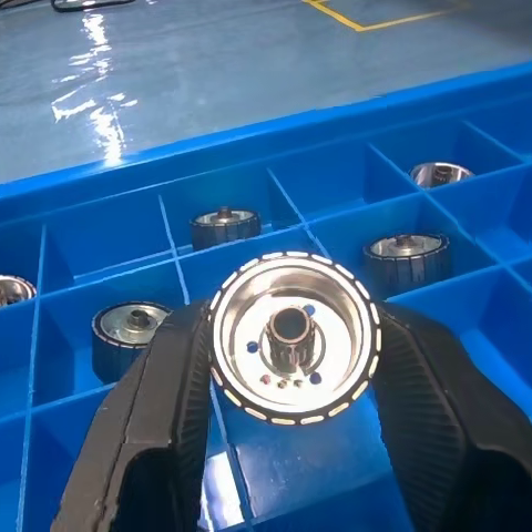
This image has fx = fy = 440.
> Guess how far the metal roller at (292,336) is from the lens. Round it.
Roughly 9 centimetres
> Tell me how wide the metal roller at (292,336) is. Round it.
Roughly 3 centimetres
